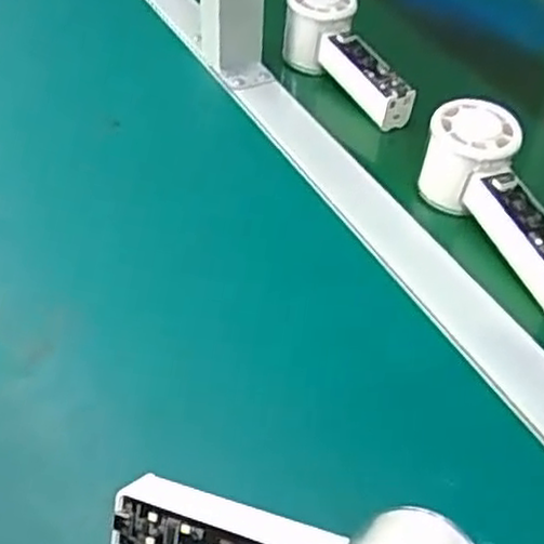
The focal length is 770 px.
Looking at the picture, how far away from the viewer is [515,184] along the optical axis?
49.2 cm

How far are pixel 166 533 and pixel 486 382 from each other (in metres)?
0.197

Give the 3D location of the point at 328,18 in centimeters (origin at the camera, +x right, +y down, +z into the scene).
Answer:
(4.6, -20.7, 63.2)

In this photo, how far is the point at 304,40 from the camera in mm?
648

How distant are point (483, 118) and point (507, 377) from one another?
188mm

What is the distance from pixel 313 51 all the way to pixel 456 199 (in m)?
0.209

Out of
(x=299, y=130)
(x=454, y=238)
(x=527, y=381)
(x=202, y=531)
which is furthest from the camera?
(x=299, y=130)

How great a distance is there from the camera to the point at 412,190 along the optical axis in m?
0.557

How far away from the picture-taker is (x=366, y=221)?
0.504 m

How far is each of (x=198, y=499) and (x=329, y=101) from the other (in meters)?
0.411

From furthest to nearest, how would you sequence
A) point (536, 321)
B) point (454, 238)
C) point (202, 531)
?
point (454, 238)
point (536, 321)
point (202, 531)

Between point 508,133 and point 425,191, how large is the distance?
0.067 metres

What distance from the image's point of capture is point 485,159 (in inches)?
19.39

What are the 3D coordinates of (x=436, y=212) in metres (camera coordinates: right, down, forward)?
(0.114, -0.041, 0.540)

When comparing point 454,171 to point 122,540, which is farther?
point 454,171

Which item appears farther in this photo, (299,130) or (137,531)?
(299,130)

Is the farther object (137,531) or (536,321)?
(536,321)

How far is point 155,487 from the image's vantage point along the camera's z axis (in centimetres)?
34.4

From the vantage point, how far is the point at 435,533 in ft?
1.000

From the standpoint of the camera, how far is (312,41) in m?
0.646

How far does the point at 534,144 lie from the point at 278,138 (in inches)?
11.02

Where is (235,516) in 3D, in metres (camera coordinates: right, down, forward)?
(-0.016, 0.105, 0.331)

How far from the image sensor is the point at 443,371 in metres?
0.466
